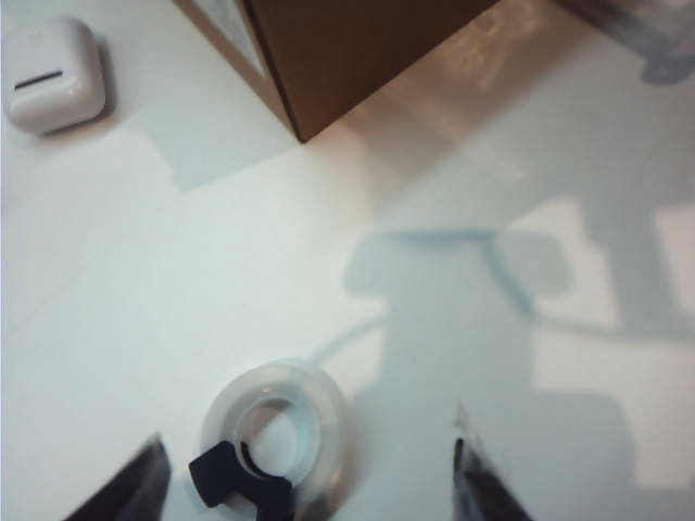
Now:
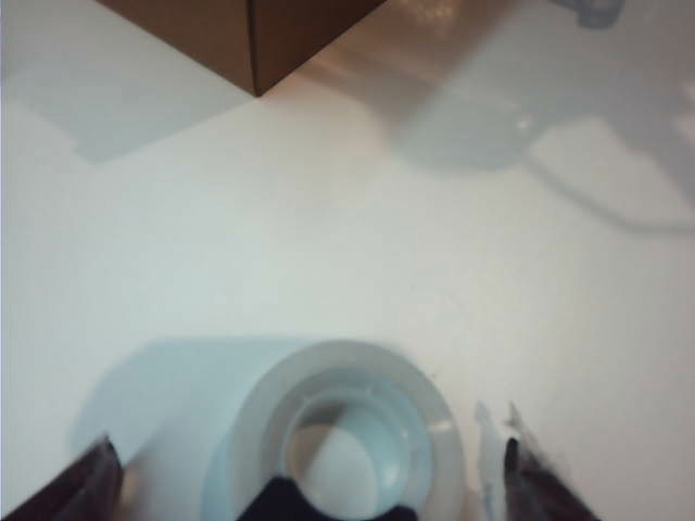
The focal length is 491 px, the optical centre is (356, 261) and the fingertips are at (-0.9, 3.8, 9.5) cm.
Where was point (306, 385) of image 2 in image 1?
[260, 388]
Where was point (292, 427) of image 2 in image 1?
[249, 409]
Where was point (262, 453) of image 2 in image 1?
[224, 424]
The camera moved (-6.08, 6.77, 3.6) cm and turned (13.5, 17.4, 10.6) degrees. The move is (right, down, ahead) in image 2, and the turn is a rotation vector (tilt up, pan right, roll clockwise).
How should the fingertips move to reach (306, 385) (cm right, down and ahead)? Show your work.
In image 1: (260, 388)
Lens distortion: small
With the camera's turn undone = (260, 388) rotated by (-13.5, -17.4, -10.6) degrees = (114, 582)
Parallax in y = 582 - 385 = 197 px
Pixels from centre = 582 - 261 = 321 px
Depth = (focal length · move down - pixels from centre · move ahead) / parallax = (491 · 6.77 - 321 · 3.6) / 197 = (3324.07 - 1155.6) / 197 = 2168.47 / 197 = 11.0 cm
Right of the camera = (x - centre x) · depth / focal length = (306 - 356) · 11.0 / 491 = -1.1 cm
Down from the camera = (y - centre y) · depth / focal length = (385 - 261) · 11.0 / 491 = 2.8 cm
From the fingertips = (right, down, depth) - fingertips = (-1.1, 2.8, 11.0) - (-0.9, 3.8, 9.5) = (-0.2, -1.0, 1.5) cm
Between the fingers? no
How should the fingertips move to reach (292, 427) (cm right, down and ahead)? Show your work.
In image 1: (249, 409)
Lens distortion: small
With the camera's turn undone = (249, 409) rotated by (-13.5, -17.4, -10.6) degrees = (102, 615)
Parallax in x = 102 - 292 = -190 px
Pixels from centre = 102 - 356 = -254 px
Depth = (focal length · move right - pixels from centre · move ahead) / parallax = (491 · (-6.08) - (-254) · 3.6) / (-190) = (-2985.28 - (-914.4)) / (-190) = -2070.88 / (-190) = 10.9 cm
Right of the camera = (x - centre x) · depth / focal length = (292 - 356) · 10.9 / 491 = -1.4 cm
Down from the camera = (y - centre y) · depth / focal length = (427 - 261) · 10.9 / 491 = 3.7 cm
From the fingertips = (right, down, depth) - fingertips = (-1.4, 3.7, 10.9) - (-0.9, 3.8, 9.5) = (-0.5, -0.1, 1.4) cm
Between the fingers? maybe
